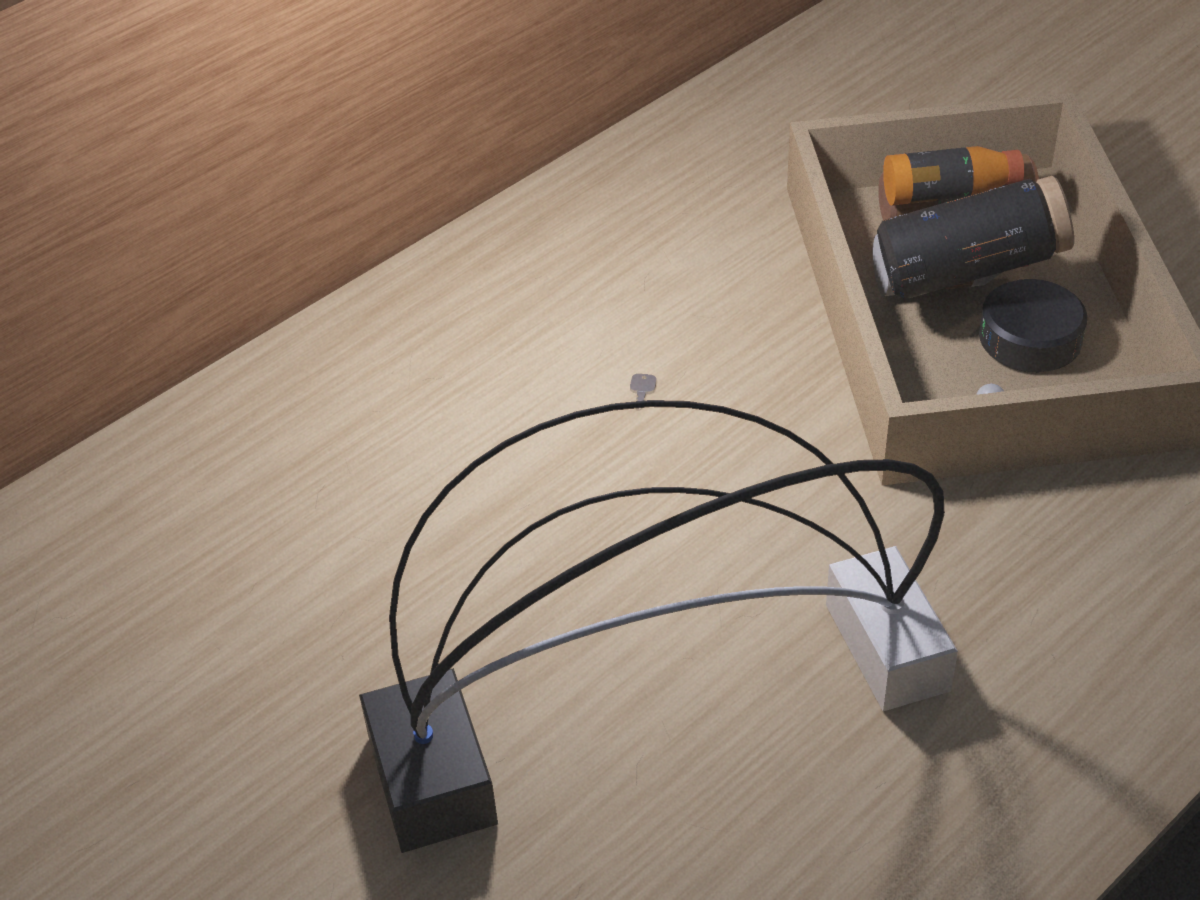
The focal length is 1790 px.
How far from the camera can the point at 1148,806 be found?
3.905ft

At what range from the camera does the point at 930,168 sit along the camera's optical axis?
5.033 ft

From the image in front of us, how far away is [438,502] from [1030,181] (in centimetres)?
61.7

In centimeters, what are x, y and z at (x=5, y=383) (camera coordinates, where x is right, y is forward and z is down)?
(-46.0, 138.9, -5.1)

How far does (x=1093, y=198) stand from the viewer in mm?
1565

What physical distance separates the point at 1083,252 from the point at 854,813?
2.042 feet

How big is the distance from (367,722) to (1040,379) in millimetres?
631

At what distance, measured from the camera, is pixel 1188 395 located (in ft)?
4.494

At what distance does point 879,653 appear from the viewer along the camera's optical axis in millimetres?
1227

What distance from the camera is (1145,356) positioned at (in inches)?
58.46

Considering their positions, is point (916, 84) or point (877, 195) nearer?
point (877, 195)

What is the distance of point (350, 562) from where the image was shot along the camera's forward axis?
4.481 feet

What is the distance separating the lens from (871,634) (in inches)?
48.69

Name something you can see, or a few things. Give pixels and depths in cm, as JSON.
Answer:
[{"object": "bottle", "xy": [948, 173], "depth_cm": 153.5}, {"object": "can", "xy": [1032, 325], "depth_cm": 146.6}]

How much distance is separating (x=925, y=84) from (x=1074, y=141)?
0.220m

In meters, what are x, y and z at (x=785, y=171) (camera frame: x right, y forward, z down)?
(0.174, 1.683, -0.261)

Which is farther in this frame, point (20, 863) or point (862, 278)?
point (862, 278)

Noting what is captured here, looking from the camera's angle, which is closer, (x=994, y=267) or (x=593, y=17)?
(x=994, y=267)
